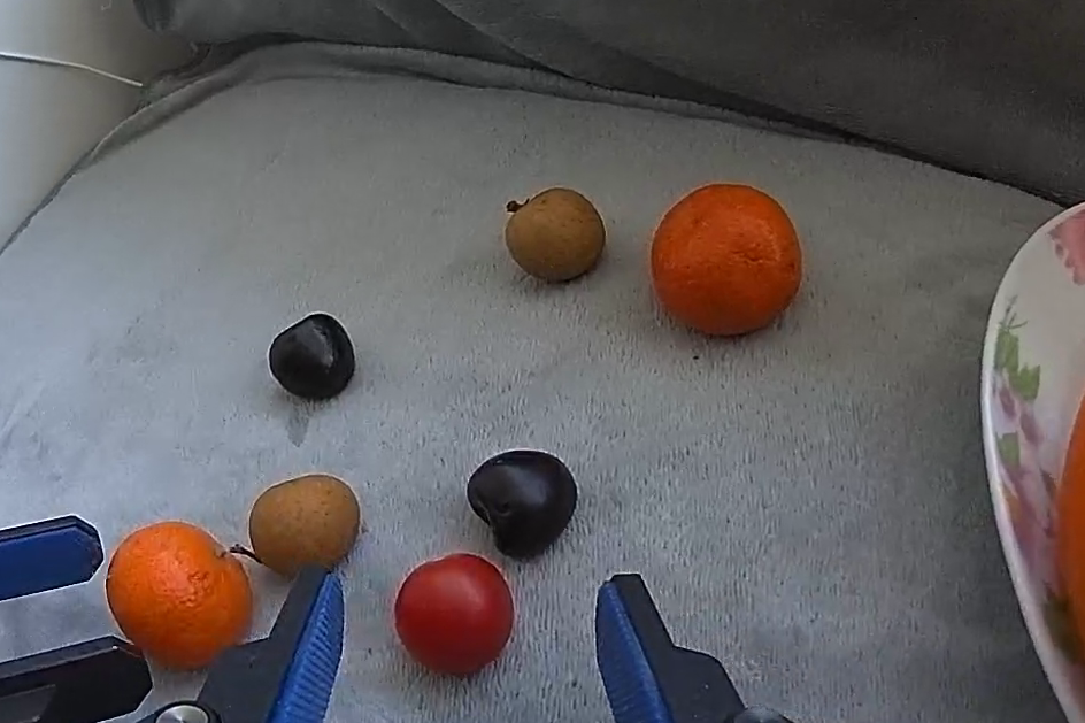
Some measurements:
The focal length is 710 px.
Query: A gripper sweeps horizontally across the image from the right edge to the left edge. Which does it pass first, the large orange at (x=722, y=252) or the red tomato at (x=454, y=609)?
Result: The large orange
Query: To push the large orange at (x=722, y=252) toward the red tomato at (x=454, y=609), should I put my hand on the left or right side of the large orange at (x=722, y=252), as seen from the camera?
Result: Right
